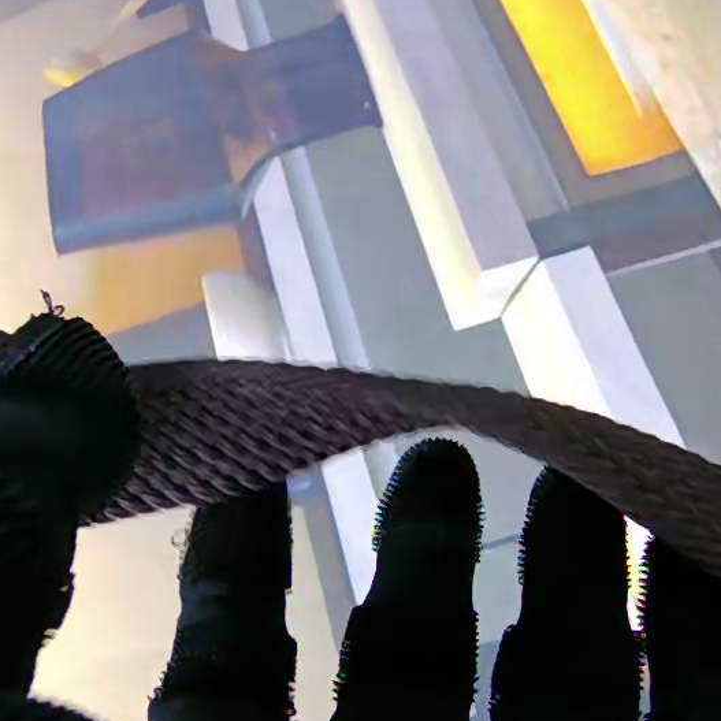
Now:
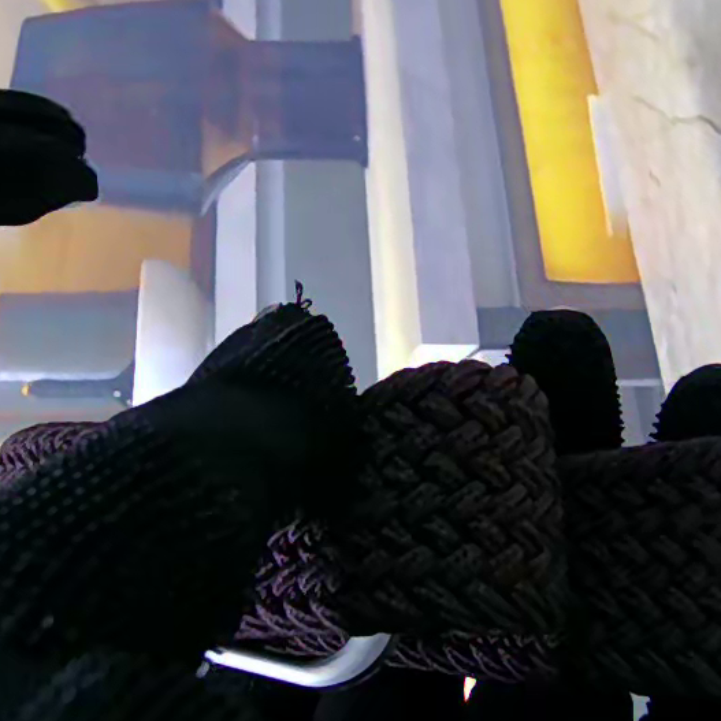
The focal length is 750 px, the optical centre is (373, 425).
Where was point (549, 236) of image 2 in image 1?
[579, 135]
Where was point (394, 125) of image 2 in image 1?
[398, 81]
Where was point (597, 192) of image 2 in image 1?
[614, 78]
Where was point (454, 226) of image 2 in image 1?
[482, 154]
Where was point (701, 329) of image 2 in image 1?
out of view
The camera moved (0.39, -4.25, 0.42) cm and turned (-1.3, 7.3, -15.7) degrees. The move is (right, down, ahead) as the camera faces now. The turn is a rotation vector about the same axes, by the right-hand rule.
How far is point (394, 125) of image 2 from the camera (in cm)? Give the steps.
In image 1: (398, 81)
Lens distortion: small
With the camera's turn undone = (398, 81) rotated by (1.3, -7.3, 15.7) degrees = (399, 69)
Parallax in y = 69 − 125 = -56 px
Pixels from centre = 69 − 425 = -356 px
Depth = (focal length × move down − pixels from centre × move ahead) / parallax = (750 × (-4.25) − (-356) × 0.42) / (-56) = (-3187.5 − (-149.52)) / (-56) = -3037.98 / (-56) = 54.2 cm
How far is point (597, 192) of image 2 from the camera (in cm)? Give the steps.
In image 1: (614, 78)
Lens distortion: small
With the camera's turn undone = (614, 78) rotated by (1.3, -7.3, 15.7) degrees = (599, 135)
Parallax in y = 135 − 192 = -57 px
Pixels from centre = 135 − 425 = -290 px
Depth = (focal length × move down − pixels from centre × move ahead) / parallax = (750 × (-4.25) − (-290) × 0.42) / (-57) = (-3187.5 − (-121.8)) / (-57) = -3065.7 / (-57) = 53.8 cm
